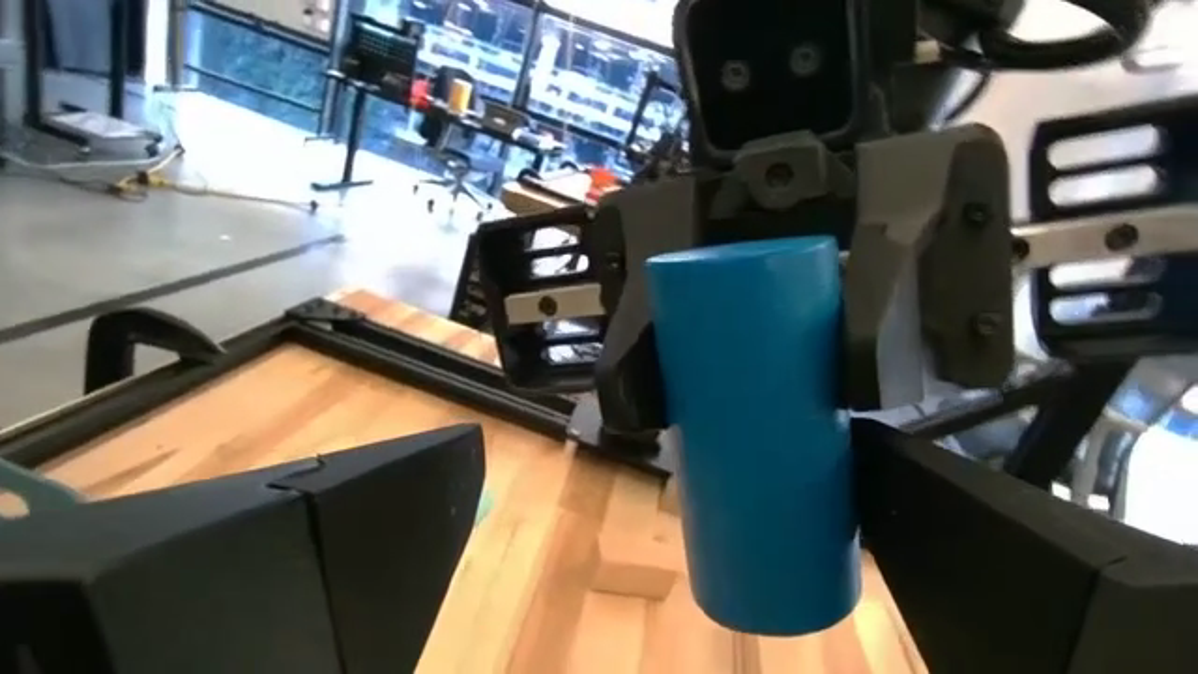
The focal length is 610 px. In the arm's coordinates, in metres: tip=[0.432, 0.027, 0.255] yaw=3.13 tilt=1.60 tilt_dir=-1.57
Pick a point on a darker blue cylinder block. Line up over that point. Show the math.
Darker blue cylinder block: at (751, 431)
Spot straight below the gripper: (661, 449)
Offset right in the image ≈ 0.007 m
Offset up in the image ≈ -0.018 m, ignoring height (the point only appears above the landing spot because of the viewpoint)
Image right, in the arm's axes = (cos(yaw), sin(yaw)) = (cos(3.13), sin(3.13)) = (-1.000, 0.012)
Image up, in the arm's axes = (-sin(yaw), cos(yaw)) = (-0.012, -1.000)
Move = offset right × image right + offset up × image up = 0.007 × (-1.000, 0.012) + (-0.018) × (-0.012, -1.000) = (-0.007, 0.018) m
Goal = tip + move = (0.432, 0.027) + (-0.007, 0.018) = (0.425, 0.045) m
Distance to move = √((-0.007)² + 0.018²) = 0.019 m
Lined up already (within 0.02 m)? 0.019 < 0.02, so yes
